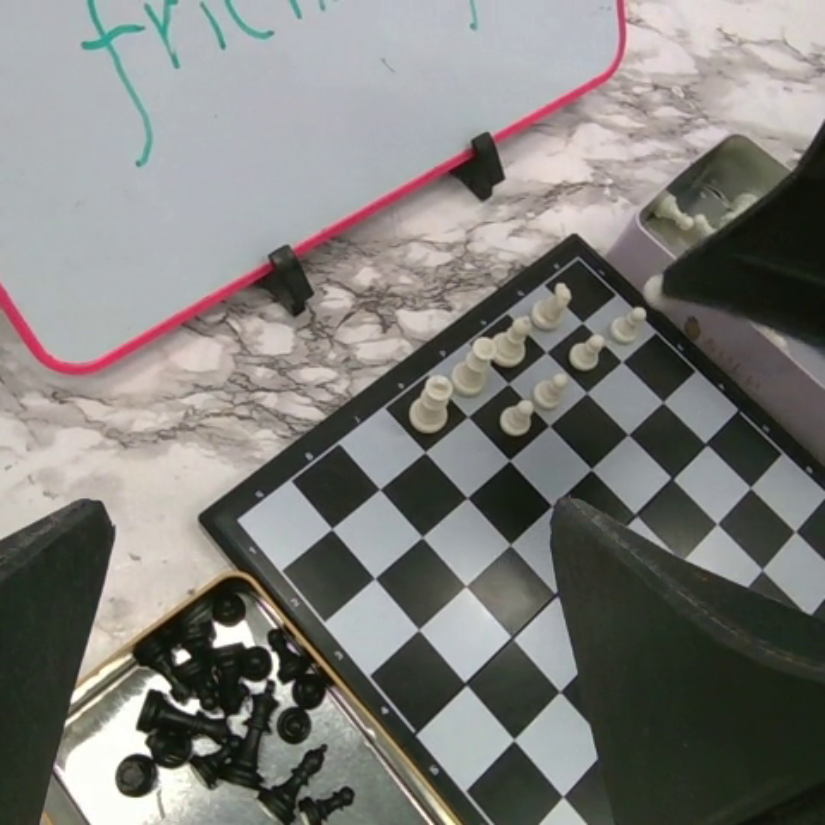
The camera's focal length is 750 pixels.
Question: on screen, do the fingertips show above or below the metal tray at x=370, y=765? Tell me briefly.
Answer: In the image, the fingertips are above the metal tray at x=370, y=765.

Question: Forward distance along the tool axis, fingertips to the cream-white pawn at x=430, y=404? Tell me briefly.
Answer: 16 cm.

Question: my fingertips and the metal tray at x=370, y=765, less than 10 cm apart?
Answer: no

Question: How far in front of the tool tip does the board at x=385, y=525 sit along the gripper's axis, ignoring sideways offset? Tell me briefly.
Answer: 12 cm forward.

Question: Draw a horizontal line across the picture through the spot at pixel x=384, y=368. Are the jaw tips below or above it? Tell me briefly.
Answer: The jaw tips appear below the spot at pixel x=384, y=368 in the picture.

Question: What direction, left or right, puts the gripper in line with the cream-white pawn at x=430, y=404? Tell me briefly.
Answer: Right for the cream-white pawn at x=430, y=404.

